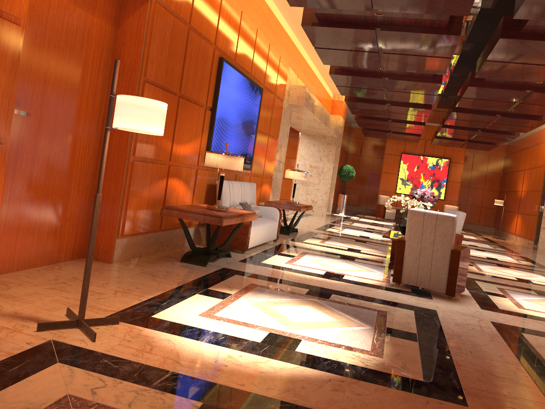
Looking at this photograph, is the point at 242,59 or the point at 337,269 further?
the point at 242,59

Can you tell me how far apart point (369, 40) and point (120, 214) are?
4.47m

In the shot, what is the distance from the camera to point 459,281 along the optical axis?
5618mm

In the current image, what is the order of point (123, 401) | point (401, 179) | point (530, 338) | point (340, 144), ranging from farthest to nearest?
1. point (401, 179)
2. point (340, 144)
3. point (530, 338)
4. point (123, 401)

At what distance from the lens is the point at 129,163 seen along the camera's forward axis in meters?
4.83

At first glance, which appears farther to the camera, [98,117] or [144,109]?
[98,117]

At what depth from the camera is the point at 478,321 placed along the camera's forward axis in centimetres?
473

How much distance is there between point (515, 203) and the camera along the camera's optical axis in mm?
18556

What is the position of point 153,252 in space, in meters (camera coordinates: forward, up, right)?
(5.70, -0.56, -1.38)

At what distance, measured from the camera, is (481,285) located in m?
6.87

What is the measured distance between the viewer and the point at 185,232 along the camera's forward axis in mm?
5513

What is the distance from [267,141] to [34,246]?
576cm

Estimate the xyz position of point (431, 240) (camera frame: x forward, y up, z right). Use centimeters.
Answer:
(562, -41, 183)

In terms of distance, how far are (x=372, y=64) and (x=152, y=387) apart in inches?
286

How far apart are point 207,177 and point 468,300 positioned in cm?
367

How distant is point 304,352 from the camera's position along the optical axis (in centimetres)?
318

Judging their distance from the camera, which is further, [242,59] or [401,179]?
[401,179]

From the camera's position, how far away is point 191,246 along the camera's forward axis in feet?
18.3

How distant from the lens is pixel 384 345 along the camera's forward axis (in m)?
3.58

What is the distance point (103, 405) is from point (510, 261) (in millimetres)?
10568

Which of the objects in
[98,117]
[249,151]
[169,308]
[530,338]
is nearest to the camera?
[169,308]

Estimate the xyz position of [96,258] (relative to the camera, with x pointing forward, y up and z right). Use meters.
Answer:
(4.90, -0.54, -1.76)

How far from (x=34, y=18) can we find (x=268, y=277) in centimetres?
329
